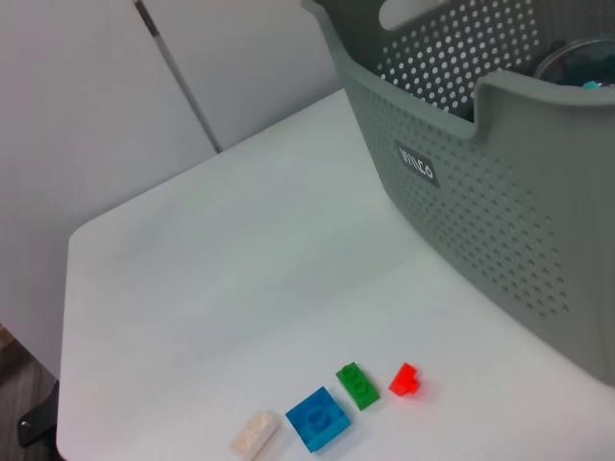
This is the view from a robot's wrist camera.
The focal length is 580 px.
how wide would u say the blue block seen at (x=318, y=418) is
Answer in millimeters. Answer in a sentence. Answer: The width of the blue block seen at (x=318, y=418) is 32 millimetres.
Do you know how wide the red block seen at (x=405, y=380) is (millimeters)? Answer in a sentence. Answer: The red block seen at (x=405, y=380) measures 16 millimetres across.
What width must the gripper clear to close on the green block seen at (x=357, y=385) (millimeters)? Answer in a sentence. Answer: The breadth of the green block seen at (x=357, y=385) is about 16 millimetres.
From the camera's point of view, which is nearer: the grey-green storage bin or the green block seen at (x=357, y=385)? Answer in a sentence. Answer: Of the grey-green storage bin and the green block seen at (x=357, y=385), nearest the camera position is the grey-green storage bin.
